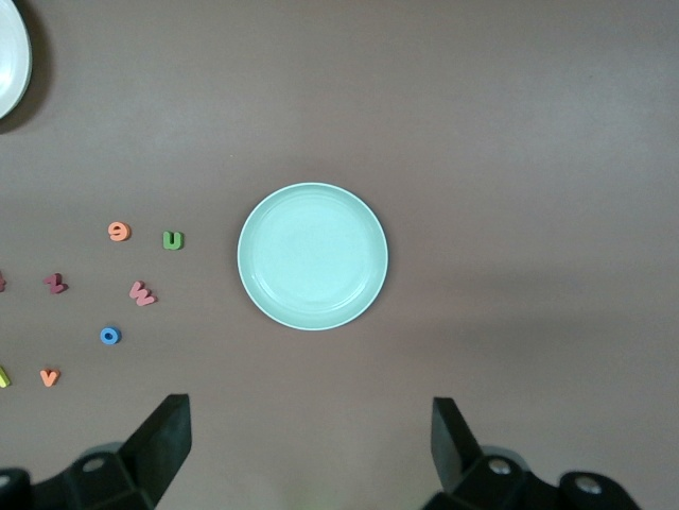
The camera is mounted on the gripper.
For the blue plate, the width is 20 cm.
